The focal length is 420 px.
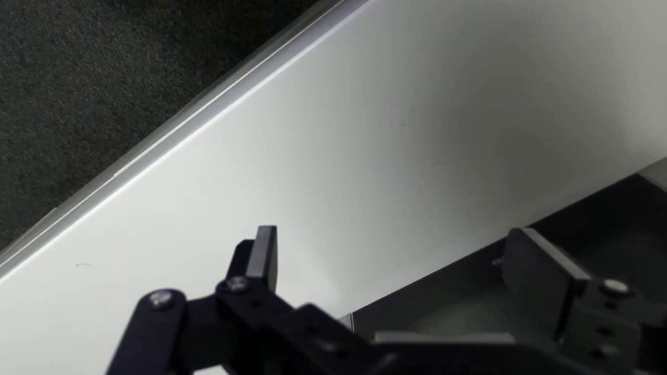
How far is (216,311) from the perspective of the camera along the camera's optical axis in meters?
0.112

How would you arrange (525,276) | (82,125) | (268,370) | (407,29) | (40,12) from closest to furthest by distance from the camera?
(268,370), (525,276), (407,29), (40,12), (82,125)

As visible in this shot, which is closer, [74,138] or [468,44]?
[468,44]

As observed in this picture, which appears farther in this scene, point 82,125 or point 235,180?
point 82,125

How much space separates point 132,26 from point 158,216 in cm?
101.4

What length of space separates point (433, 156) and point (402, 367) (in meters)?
0.351

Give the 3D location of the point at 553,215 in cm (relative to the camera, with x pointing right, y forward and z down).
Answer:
(22.1, 43.6, 2.9)

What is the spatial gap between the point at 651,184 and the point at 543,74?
0.144 m

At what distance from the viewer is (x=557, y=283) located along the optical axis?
130 mm

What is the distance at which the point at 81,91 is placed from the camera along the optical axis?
1.301m

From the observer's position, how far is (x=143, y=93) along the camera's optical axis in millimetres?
1303

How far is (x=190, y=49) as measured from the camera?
1245 millimetres

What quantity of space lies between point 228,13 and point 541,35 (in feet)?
3.385

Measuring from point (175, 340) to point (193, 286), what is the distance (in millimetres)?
419

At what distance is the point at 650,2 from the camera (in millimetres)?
358

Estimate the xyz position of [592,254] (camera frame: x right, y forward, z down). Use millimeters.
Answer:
(223, 378, 59)

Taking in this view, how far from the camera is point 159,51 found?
4.086ft

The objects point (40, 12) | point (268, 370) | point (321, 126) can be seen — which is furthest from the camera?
point (40, 12)

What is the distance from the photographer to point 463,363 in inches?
3.28

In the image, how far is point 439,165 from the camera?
1.378 feet

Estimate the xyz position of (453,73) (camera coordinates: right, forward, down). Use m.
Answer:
(0.106, 0.380, -0.101)

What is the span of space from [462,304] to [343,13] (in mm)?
291

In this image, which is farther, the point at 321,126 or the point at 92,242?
the point at 92,242
